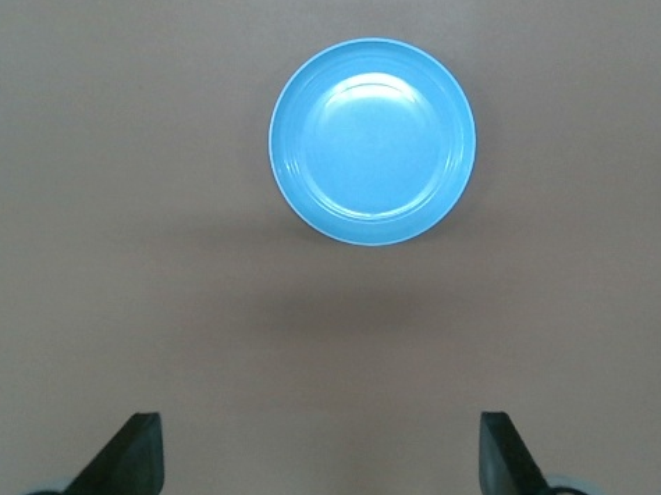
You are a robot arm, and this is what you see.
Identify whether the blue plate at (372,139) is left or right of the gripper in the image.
right

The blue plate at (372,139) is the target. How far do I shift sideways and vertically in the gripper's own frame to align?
right 2.5 cm; up 10.9 cm

